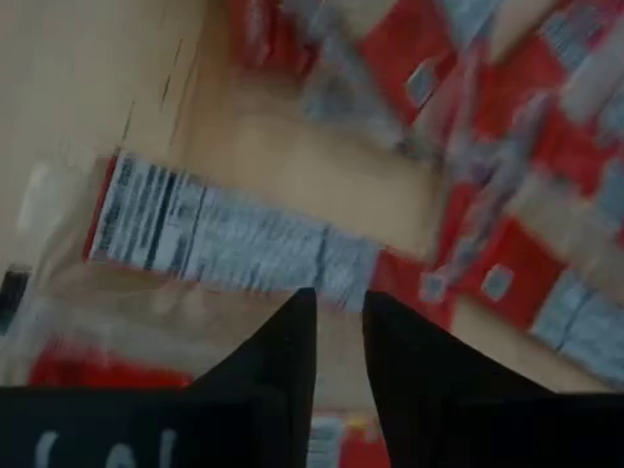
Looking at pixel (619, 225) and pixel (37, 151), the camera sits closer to pixel (37, 151).
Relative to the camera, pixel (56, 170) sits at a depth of 14.1 cm.
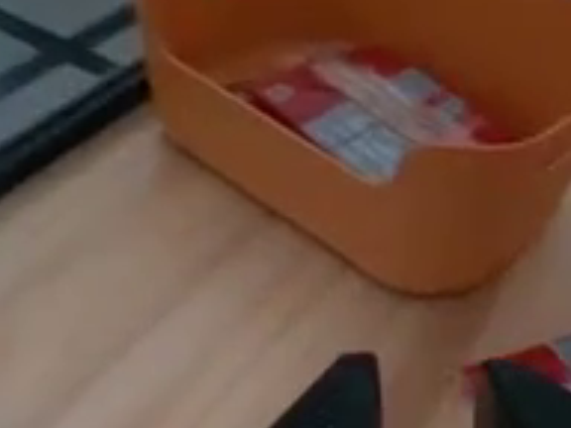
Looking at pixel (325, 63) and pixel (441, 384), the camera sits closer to pixel (441, 384).
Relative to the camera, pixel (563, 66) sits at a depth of 57.3 cm.
